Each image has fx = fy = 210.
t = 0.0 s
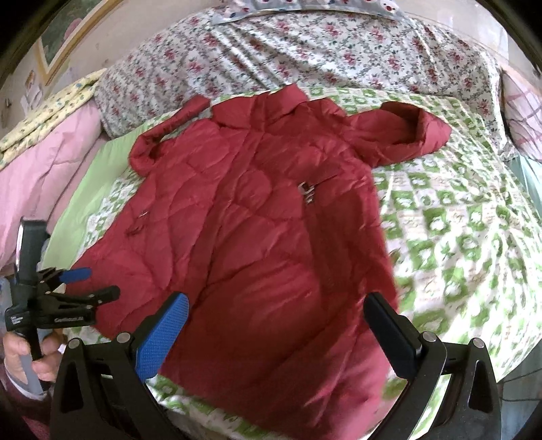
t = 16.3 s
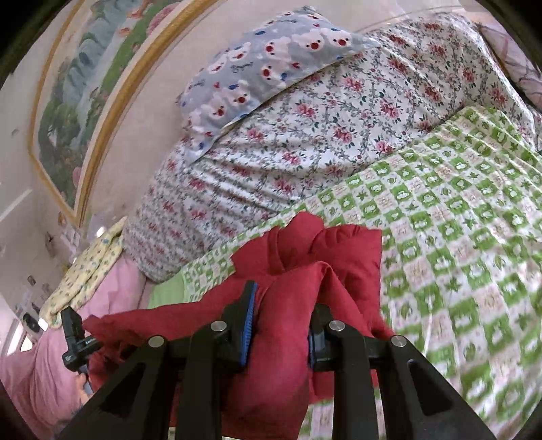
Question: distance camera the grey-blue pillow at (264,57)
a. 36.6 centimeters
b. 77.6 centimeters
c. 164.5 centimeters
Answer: a.

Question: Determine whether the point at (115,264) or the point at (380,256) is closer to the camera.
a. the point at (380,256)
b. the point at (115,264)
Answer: a.

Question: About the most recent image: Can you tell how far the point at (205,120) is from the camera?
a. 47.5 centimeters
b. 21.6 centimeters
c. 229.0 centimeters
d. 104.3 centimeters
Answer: a.

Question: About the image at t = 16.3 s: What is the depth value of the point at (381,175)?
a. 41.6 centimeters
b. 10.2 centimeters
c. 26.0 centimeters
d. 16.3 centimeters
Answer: a.

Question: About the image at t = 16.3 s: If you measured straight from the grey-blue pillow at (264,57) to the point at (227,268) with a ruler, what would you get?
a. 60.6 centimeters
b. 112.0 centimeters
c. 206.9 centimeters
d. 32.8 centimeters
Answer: a.

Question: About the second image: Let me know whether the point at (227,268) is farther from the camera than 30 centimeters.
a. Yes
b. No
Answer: a.

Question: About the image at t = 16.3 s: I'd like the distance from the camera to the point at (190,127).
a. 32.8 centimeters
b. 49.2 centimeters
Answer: b.

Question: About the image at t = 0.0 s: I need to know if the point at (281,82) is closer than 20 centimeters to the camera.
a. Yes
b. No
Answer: b.

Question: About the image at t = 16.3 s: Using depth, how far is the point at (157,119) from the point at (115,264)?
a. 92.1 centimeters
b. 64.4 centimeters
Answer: b.

